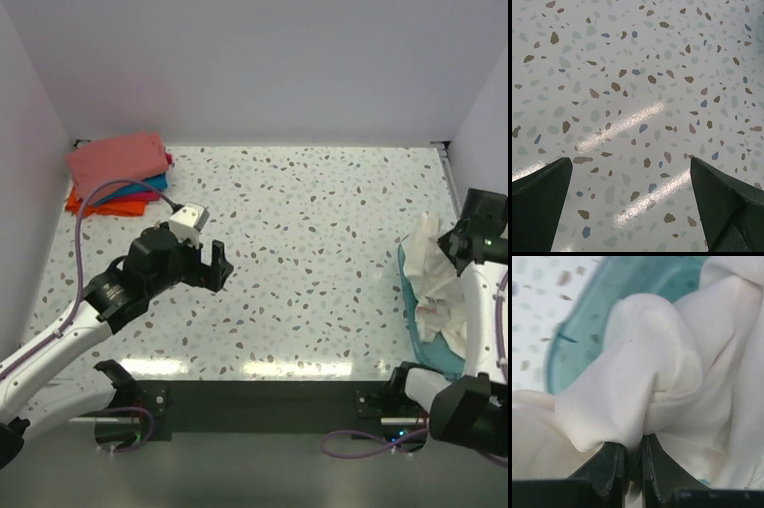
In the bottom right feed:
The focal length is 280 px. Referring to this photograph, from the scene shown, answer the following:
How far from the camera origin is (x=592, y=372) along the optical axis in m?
0.14

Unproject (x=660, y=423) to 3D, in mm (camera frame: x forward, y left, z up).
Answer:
(132, -11, -20)

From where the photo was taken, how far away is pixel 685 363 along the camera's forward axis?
5.02 inches

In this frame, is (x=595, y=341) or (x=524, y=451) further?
(x=595, y=341)

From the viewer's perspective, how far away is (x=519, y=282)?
0.35 metres

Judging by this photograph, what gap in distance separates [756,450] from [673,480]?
10.2 cm

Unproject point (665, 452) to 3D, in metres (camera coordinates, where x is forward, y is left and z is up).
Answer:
(0.102, -0.010, -0.027)

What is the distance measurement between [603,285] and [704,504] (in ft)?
1.07

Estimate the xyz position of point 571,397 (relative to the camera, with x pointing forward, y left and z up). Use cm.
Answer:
(13.3, 3.2, -0.8)

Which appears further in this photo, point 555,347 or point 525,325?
point 525,325

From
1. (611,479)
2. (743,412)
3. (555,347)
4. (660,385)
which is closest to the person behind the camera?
(611,479)

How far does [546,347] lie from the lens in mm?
348

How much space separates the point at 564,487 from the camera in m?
0.03

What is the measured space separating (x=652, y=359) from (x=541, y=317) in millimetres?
263

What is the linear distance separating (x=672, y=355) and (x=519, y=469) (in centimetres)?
9.4

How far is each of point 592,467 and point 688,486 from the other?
60mm

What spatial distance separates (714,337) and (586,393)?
72 millimetres

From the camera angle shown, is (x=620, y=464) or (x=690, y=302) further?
(x=690, y=302)

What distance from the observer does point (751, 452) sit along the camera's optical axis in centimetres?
15.6

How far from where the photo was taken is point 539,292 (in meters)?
0.34

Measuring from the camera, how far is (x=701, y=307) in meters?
0.15

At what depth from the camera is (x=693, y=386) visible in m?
0.13

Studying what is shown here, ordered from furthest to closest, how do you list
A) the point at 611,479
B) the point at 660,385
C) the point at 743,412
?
the point at 743,412 > the point at 660,385 > the point at 611,479
